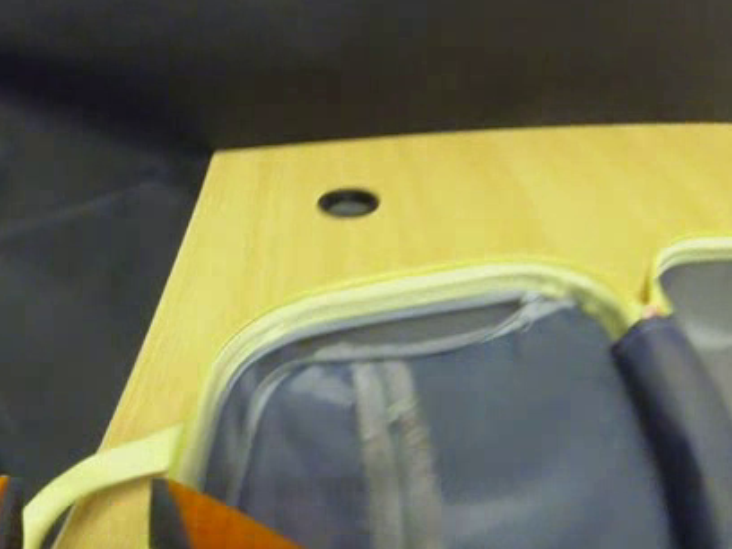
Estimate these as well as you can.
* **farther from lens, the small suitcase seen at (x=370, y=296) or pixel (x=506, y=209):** pixel (x=506, y=209)
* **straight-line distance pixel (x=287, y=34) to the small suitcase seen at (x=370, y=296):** 13.8 inches
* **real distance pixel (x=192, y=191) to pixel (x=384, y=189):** 8.9 inches
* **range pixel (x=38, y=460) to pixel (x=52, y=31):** 25.8 inches
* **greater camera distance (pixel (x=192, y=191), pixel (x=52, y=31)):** pixel (x=192, y=191)
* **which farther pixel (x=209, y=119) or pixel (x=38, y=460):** pixel (x=38, y=460)
